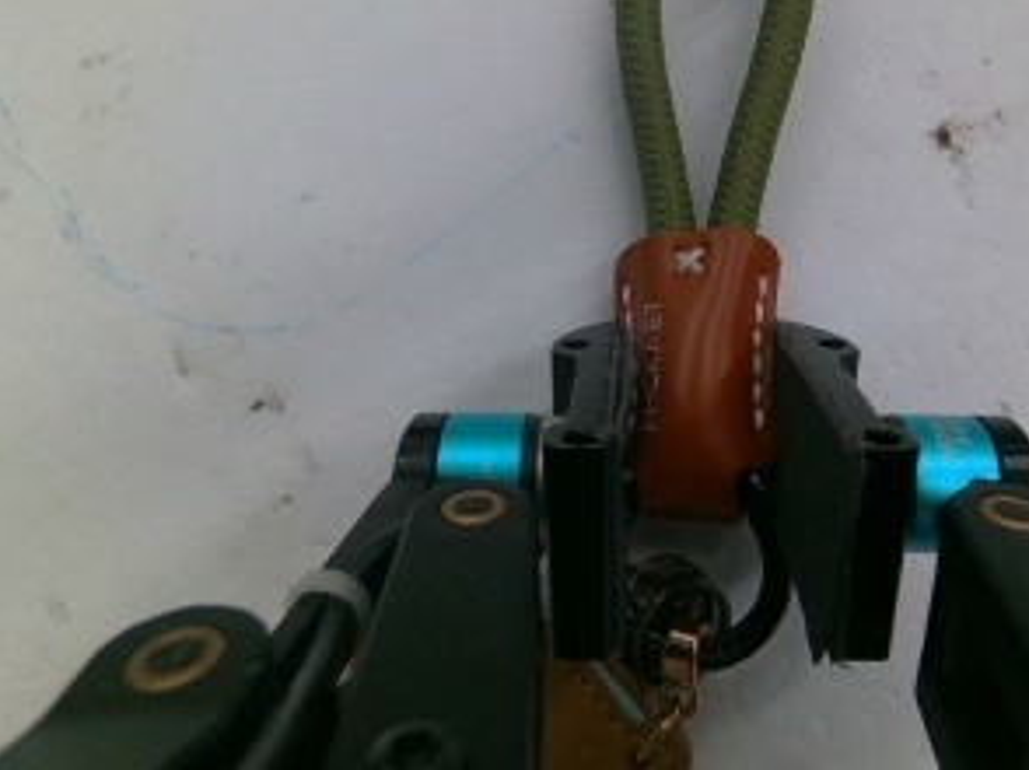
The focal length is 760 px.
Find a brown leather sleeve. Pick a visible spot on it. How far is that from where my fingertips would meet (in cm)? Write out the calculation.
Where the fingertips would meet: pixel (687, 400), depth ≈ 11.4 cm
Brown leather sleeve: pixel (698, 274), depth ≈ 9.0 cm
Ahead = object depth − fingertip depth = 9.0 − 11.4 = -2.4 cm
Right of the fingertips ≈ -0.1 cm
Down from the fingertips ≈ -1.6 cm
Straight-line distance = √(ahead² + right² + down²) = √((-2.4)² + (-0.1)² + (-1.6)²) = 2.9 cm
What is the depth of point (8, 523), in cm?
11.2
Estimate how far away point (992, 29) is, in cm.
12.4
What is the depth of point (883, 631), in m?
0.07
